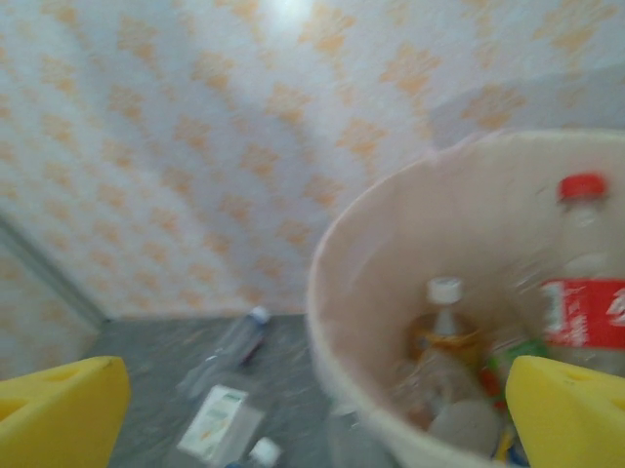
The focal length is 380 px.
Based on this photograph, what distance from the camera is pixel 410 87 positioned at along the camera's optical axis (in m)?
0.40

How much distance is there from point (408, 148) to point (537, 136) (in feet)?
0.52

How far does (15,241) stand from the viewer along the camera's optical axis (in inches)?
28.93

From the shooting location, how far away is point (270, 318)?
2.235ft

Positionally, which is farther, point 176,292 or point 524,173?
point 176,292

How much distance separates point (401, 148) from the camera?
0.45 m

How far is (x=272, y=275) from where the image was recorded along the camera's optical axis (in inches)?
25.59

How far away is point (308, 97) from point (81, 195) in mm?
445

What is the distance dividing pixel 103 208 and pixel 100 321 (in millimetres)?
362

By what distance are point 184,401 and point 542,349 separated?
0.52 m

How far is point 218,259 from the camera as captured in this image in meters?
0.66

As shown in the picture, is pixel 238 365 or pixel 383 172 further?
pixel 238 365

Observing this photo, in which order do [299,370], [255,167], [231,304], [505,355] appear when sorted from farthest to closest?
[231,304] → [299,370] → [255,167] → [505,355]

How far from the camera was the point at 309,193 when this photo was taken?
52.1cm

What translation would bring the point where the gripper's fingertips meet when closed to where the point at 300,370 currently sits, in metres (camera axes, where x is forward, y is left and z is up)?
(0.480, 0.025, -0.175)

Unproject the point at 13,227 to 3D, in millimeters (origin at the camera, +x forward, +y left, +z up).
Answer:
(733, 589, 6)

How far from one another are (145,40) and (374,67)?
0.869 ft

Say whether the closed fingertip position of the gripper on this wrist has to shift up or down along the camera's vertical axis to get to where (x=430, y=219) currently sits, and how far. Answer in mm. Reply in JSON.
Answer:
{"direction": "up", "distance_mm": 45}

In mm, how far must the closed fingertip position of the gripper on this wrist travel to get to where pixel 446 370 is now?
195

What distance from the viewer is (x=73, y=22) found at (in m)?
0.44

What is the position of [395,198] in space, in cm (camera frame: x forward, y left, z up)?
(33.6, -7.0, 2.9)

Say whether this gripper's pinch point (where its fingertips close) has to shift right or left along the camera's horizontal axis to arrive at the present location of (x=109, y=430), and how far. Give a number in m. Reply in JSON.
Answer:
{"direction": "left", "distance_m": 0.047}

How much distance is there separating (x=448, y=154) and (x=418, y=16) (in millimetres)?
142

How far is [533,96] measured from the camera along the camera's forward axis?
377mm

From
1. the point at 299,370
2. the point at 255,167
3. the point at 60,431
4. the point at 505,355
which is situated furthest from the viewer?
the point at 299,370

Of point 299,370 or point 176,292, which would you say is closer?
point 299,370

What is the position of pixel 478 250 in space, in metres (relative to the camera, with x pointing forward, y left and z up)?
(0.376, -0.160, -0.019)
